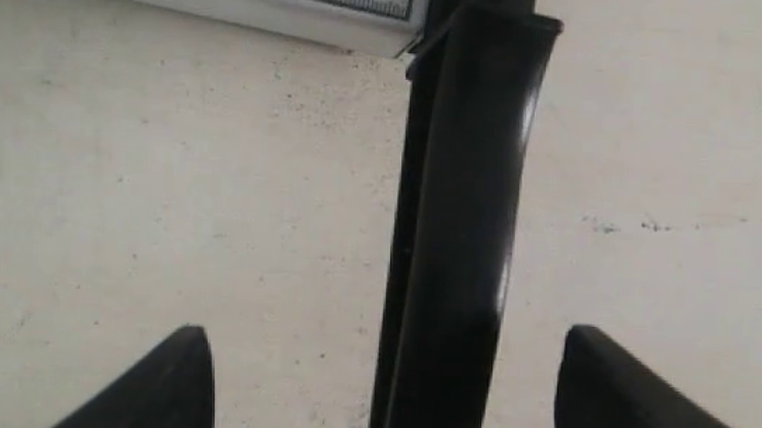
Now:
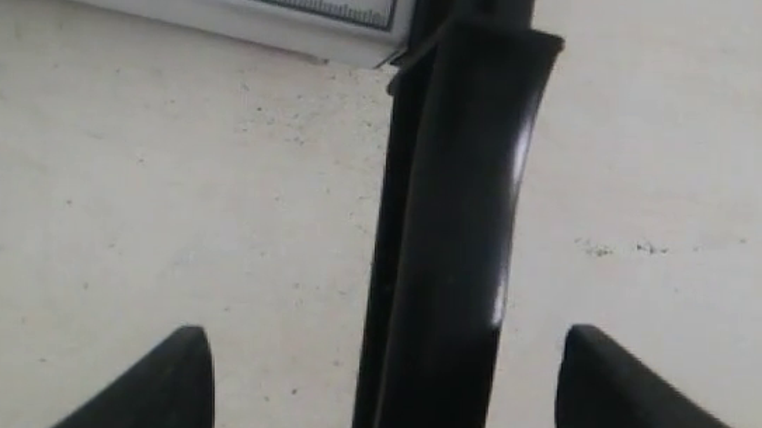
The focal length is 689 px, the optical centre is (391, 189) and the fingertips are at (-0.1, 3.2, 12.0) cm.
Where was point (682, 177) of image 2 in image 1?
[685, 159]
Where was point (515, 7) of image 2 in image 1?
out of view
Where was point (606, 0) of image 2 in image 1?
out of view
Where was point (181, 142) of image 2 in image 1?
[220, 126]
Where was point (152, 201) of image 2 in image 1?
[194, 180]
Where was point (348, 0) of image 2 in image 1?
out of view
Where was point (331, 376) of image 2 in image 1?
[356, 342]
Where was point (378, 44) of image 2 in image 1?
[397, 33]
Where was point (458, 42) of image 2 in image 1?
[467, 28]
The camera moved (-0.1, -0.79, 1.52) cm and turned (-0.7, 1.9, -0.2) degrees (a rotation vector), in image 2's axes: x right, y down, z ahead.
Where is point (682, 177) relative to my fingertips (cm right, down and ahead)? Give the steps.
Match in image 1: (685, 159)
Lens distortion: small
Corrected for the turn = (685, 159) rotated by (0.7, -1.9, 0.2) degrees = (659, 152)
Shift in y = 152 - 177 = -25 px
Pixels from centre = 152 - 189 = -37 px
Depth = (focal length * move down - pixels from centre * move ahead) / shift = (689 * (-0.79) - (-37) * 1.52) / (-25) = (-544.31 - (-56.24)) / (-25) = -488.07 / (-25) = 19.5 cm
Right of the camera = (x - centre x) * depth / focal length = (682 - 391) * 19.5 / 689 = 8.2 cm
Down from the camera = (y - centre y) * depth / focal length = (177 - 189) * 19.5 / 689 = -0.3 cm
Offset = (right, down, depth) - fingertips = (8.2, -0.3, 19.5) - (-0.1, 3.2, 12.0) = (8.3, -3.5, 7.5) cm
Is that point where the fingertips would close? no
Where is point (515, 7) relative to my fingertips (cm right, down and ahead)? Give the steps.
Match in image 1: out of view, so can't triangulate
Estimated depth ~ 12.0 cm
Right of the camera = (x - centre x) * depth / focal length = (515 - 391) * 12.0 / 689 = 2.2 cm
Down from the camera = (y - centre y) * depth / focal length = (7 - 189) * 12.0 / 689 = -3.2 cm
Offset = (right, down, depth) - fingertips = (2.2, -3.2, 12.0) - (-0.1, 3.2, 12.0) = (2.3, -6.4, 0.0) cm
Is that point where the fingertips would close? no
